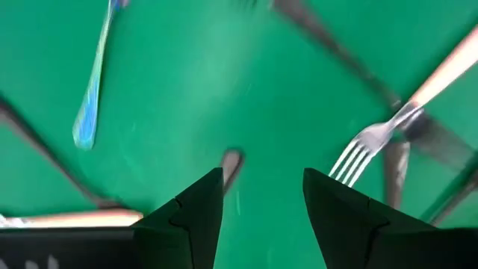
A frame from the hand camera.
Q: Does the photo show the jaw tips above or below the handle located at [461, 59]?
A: In the photo, the jaw tips are below the handle located at [461, 59].
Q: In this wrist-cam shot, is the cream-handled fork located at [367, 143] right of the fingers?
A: yes
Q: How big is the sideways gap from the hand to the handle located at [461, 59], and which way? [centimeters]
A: It comes to 16.1 centimeters to the right.
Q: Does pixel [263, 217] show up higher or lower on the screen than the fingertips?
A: Pixel [263, 217] is lower in the camera image.
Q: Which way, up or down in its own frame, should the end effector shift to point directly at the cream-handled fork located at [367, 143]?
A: The gripper should go down.
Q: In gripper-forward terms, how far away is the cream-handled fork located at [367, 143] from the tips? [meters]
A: 0.097 meters more.
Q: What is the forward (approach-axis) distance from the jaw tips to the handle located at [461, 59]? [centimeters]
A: 10.0 centimeters from the fingertips.
